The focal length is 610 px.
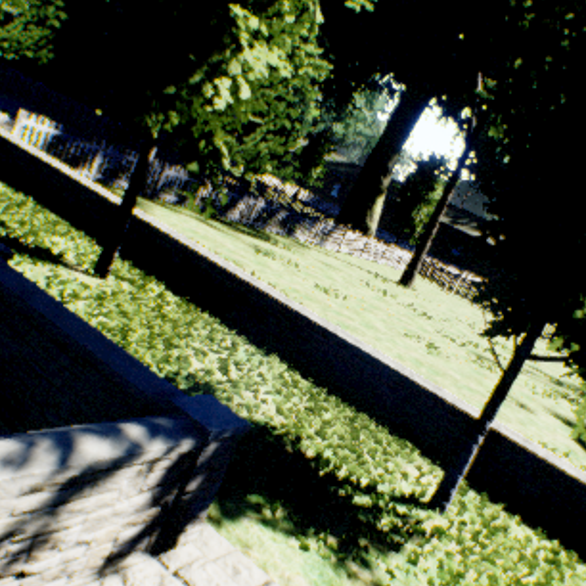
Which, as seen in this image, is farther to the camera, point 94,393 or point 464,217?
point 464,217

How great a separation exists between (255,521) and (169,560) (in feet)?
3.43

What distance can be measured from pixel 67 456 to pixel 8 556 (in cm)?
60

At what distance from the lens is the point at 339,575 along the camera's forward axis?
500cm

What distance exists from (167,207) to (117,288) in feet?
37.0

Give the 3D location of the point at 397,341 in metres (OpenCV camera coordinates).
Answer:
(2.79, 1.32, 15.77)

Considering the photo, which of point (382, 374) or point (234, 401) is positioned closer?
point (234, 401)

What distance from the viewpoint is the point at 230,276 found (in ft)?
37.2

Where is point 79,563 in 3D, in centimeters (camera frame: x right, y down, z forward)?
(-131, 170, 389)

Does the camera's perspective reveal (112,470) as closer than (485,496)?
Yes

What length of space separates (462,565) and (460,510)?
4.36 ft

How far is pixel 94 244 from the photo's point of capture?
12.2 metres

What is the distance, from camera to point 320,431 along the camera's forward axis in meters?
7.74

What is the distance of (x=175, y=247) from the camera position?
477 inches

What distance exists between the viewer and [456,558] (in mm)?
6026

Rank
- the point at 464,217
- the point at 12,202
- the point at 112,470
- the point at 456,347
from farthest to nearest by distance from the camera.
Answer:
the point at 464,217, the point at 456,347, the point at 12,202, the point at 112,470

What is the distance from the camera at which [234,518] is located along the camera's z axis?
525 cm

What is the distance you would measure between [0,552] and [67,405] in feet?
6.08

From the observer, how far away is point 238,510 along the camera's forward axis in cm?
539

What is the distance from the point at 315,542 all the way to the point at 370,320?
12.0 m

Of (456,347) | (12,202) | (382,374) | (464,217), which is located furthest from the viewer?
(464,217)

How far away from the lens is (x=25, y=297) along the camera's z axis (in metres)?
5.49

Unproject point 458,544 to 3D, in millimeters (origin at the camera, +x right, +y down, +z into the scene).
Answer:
(1809, 2748, 6311)
